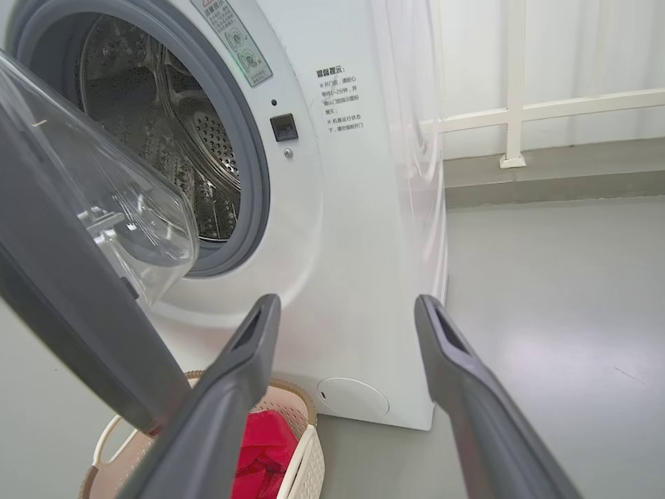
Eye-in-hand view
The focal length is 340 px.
Find the real distance, not the image one, between pixel 558,351 and pixel 510,170.
75.6 cm

Pixel 199,319 or pixel 553,119: which one is nearer the camera?
pixel 199,319

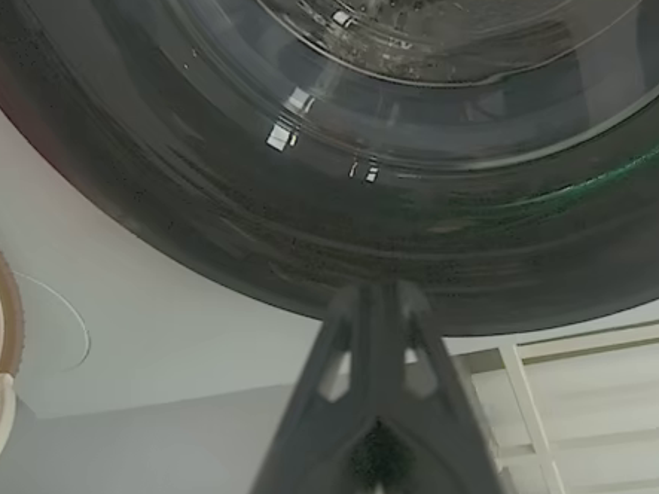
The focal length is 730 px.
Find the real distance, not the image one, between pixel 40,390 and pixel 153,156.
30.2 cm

Pixel 594,464 or pixel 153,156: which one is nearer the camera?
pixel 153,156

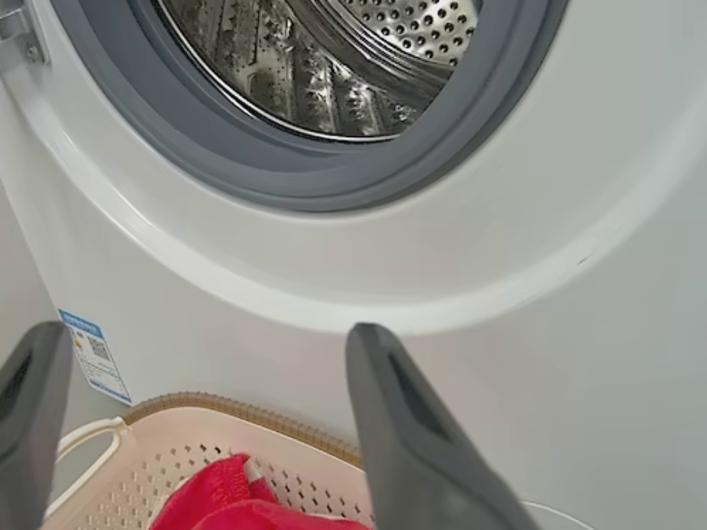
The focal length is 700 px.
Find the real distance, not the image one, between pixel 235,150 and pixel 12,84.
21.4 cm

Pixel 404,155 or pixel 3,9: which one is nearer the camera?
pixel 404,155

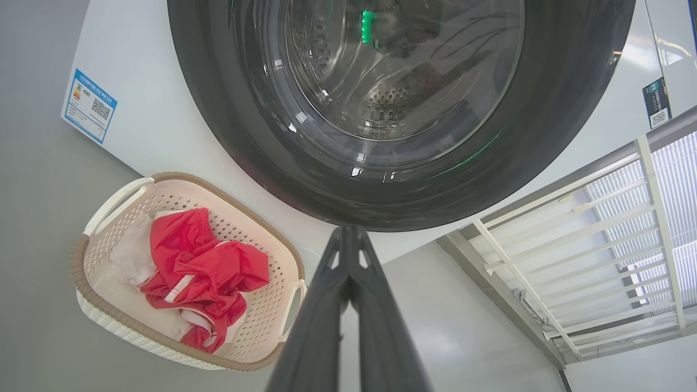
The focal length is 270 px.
Find the real distance, not the image one, between pixel 496,138 and pixel 137,253.
57.3 cm

Pixel 485,73 or pixel 239,255: which one is nearer the camera?
pixel 485,73

